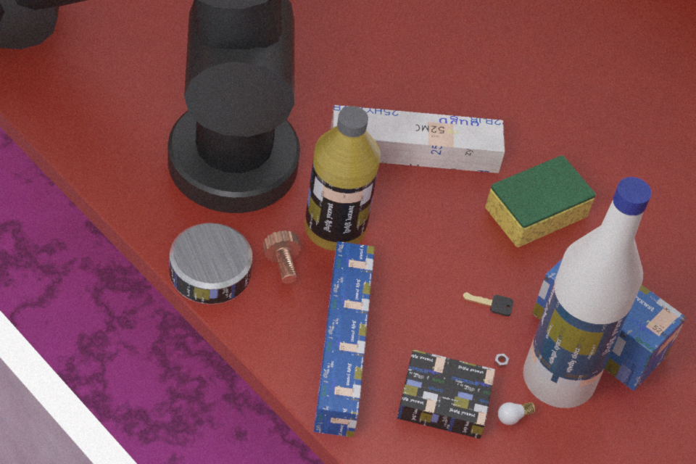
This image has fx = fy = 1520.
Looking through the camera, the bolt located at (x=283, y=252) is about 1.6 m away.
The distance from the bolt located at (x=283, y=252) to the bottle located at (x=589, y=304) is 0.3 m.
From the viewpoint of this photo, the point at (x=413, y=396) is 1.5 m away.
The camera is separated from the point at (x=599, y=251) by 1.4 m.
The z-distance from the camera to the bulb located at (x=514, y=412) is 1.5 m.
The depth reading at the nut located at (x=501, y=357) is 1.6 m.
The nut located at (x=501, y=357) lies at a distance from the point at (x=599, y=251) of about 0.2 m.
